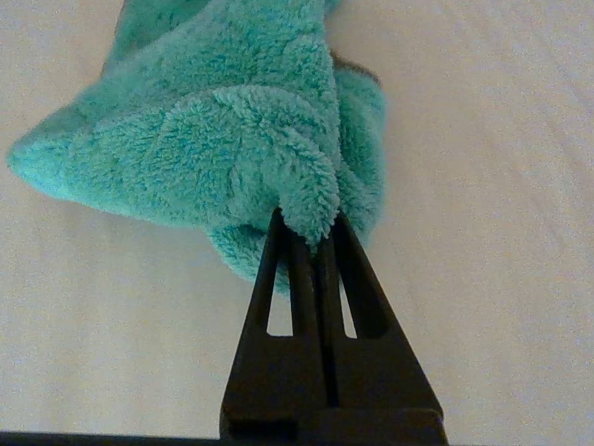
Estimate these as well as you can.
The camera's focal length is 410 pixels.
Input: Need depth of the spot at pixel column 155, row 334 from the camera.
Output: 153mm.
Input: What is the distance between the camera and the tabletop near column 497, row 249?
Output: 156mm.
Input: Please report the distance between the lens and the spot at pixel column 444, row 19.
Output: 196mm.
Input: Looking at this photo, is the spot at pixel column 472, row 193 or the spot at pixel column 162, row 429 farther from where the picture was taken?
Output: The spot at pixel column 472, row 193.
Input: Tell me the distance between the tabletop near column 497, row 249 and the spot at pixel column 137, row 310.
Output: 139mm.
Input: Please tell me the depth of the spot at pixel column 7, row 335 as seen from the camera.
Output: 156mm.
